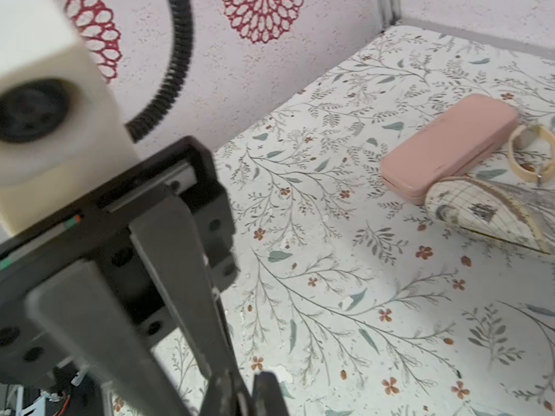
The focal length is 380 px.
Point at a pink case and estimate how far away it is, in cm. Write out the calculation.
Position in the image: (474, 126)
Edges: (391, 189), (505, 104)
Size in the image = √((505 − 391)² + (189 − 104)²) = 142 px
True size ≈ 16.9 cm
Depth = focal length × true size / size in the image = 380 × 16.9 / 142 = 45.2 cm
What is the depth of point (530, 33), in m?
0.572
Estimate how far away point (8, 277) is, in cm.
11.5
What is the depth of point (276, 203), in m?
0.543
